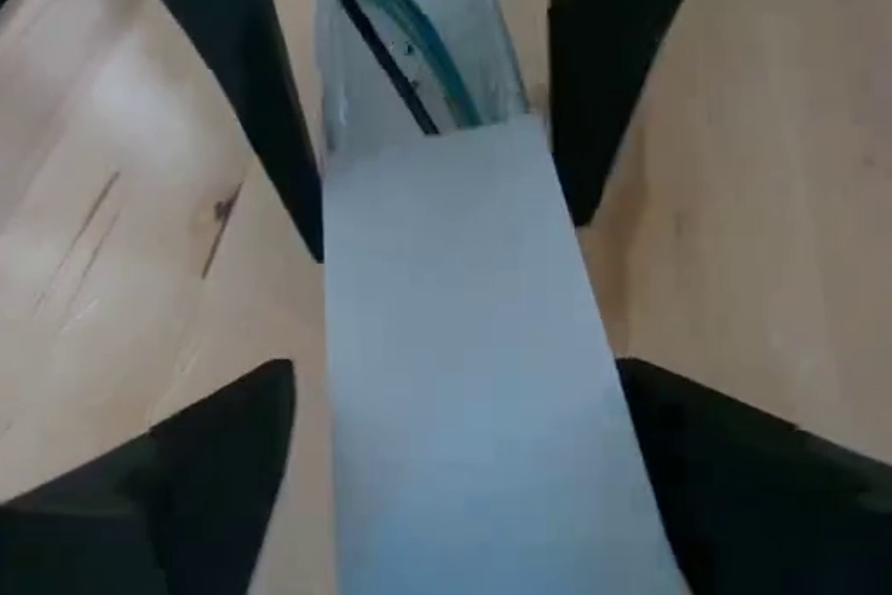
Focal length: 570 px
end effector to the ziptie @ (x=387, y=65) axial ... 1.5 inches
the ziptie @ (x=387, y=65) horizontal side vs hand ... Left
